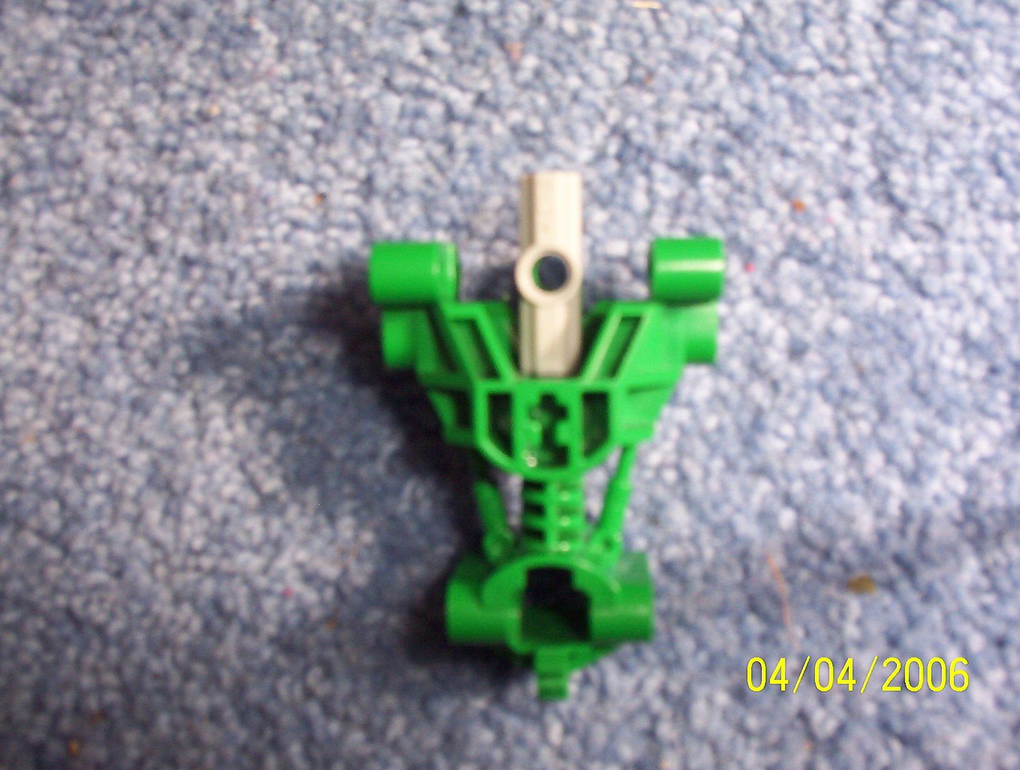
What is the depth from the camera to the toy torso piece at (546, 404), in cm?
13.8
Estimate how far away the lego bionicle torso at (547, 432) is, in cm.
13.8
